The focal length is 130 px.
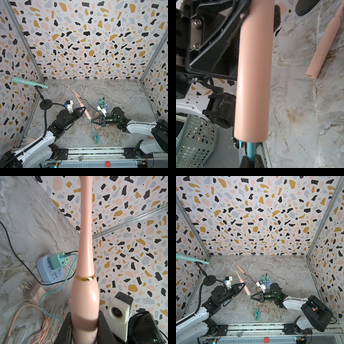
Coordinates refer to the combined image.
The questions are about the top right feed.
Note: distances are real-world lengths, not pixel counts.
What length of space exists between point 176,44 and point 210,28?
0.036 m

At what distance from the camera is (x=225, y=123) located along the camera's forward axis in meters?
0.364

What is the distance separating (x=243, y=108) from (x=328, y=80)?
22.7cm

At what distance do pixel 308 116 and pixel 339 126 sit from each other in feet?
0.203

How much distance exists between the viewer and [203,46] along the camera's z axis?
4.26 inches

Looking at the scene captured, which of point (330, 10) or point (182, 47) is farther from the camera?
point (330, 10)

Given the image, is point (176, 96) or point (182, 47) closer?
point (182, 47)

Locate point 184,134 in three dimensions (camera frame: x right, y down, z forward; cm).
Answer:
(-33.5, 21.0, 53.6)

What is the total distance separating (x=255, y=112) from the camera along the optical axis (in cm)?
8.5

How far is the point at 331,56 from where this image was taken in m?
0.280

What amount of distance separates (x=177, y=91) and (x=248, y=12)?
20.5 centimetres

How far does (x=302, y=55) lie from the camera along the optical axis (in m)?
0.363

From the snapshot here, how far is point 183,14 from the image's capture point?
0.401ft

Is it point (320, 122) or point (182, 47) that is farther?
point (320, 122)

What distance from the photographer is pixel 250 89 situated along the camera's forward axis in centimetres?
8.5

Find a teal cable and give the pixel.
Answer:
(251, 151)

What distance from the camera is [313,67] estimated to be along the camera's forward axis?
0.280 meters

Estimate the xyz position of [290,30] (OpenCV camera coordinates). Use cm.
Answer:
(10.9, -17.9, 47.8)
